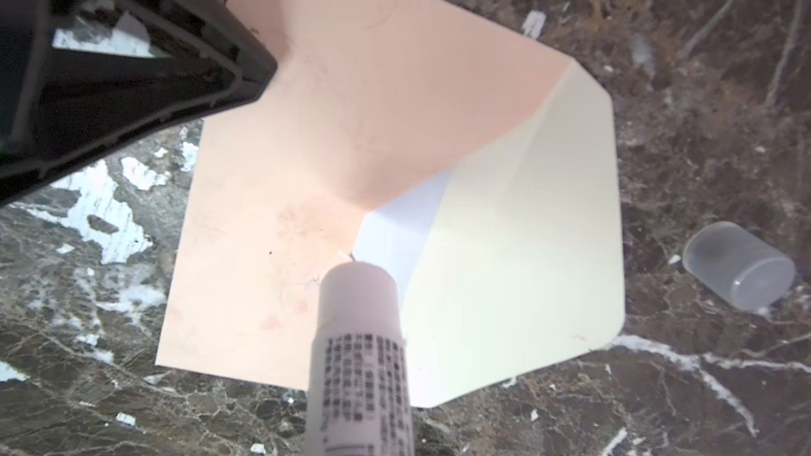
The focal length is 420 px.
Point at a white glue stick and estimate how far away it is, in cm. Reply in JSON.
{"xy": [359, 438], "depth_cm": 8.3}
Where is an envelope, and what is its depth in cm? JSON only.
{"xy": [421, 148], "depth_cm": 14.9}
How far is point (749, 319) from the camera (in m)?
0.204
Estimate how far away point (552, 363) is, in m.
0.205
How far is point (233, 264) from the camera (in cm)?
16.3
